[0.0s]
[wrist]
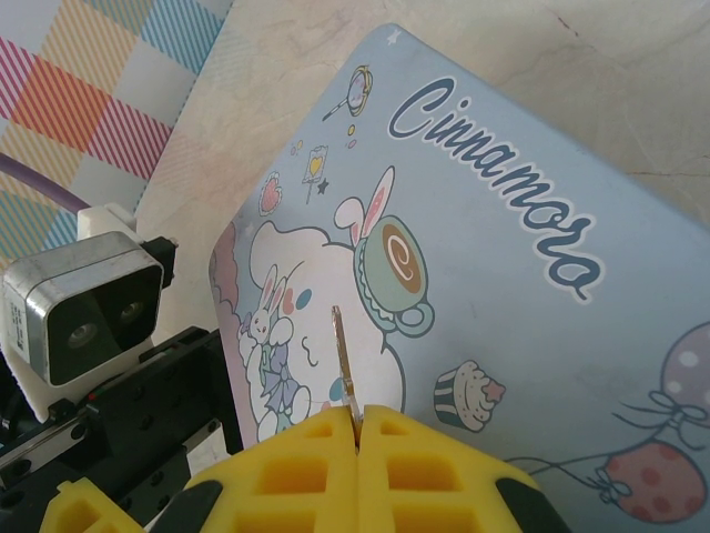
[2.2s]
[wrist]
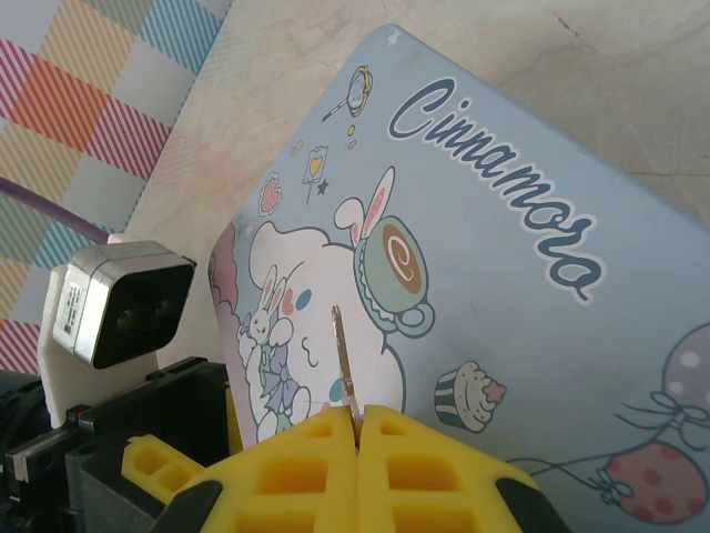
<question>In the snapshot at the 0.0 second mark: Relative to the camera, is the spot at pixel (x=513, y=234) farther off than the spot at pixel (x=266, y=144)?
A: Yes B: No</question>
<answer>B</answer>
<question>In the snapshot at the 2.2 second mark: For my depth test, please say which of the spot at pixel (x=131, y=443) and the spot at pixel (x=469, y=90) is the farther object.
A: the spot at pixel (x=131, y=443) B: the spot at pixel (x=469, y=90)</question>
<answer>A</answer>
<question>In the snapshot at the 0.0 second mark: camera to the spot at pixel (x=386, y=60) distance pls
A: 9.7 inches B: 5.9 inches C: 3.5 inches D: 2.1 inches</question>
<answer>B</answer>
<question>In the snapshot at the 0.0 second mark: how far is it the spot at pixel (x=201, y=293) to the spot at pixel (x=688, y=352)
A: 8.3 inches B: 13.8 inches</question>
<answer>B</answer>
